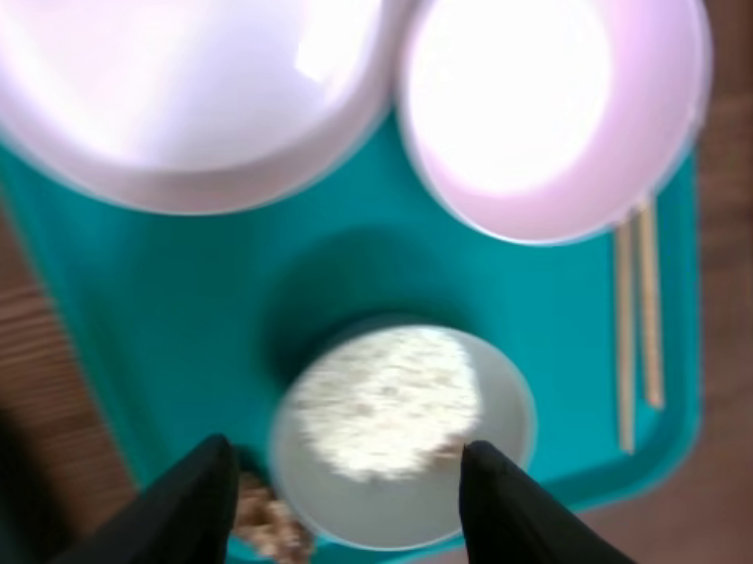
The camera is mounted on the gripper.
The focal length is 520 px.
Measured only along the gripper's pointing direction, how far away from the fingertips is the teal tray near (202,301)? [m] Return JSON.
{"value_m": 0.152}

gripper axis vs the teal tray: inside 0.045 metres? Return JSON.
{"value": false}

